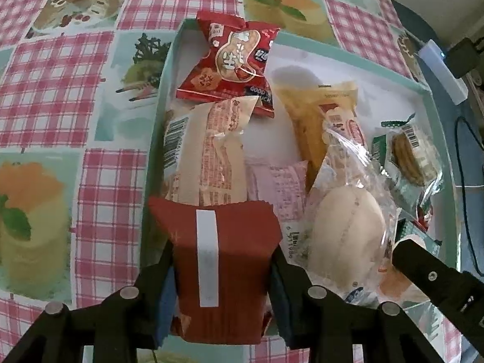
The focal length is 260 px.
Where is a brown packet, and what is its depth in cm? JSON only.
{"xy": [203, 151], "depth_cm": 13.1}
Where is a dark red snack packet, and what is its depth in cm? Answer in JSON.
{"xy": [231, 70], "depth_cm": 16.7}
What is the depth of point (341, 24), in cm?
25.6
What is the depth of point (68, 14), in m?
0.200
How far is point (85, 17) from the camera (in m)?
0.201
